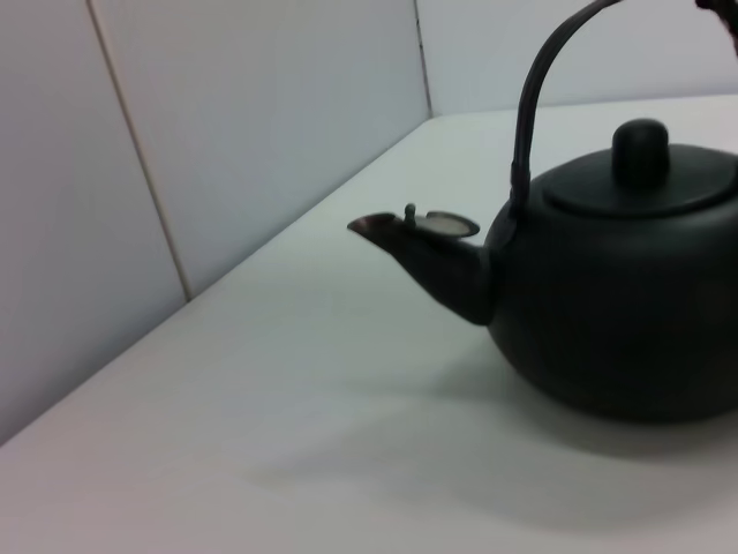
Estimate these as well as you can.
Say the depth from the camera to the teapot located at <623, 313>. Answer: 0.248m
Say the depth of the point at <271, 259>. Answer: 0.507m
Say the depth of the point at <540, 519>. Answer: 0.249m
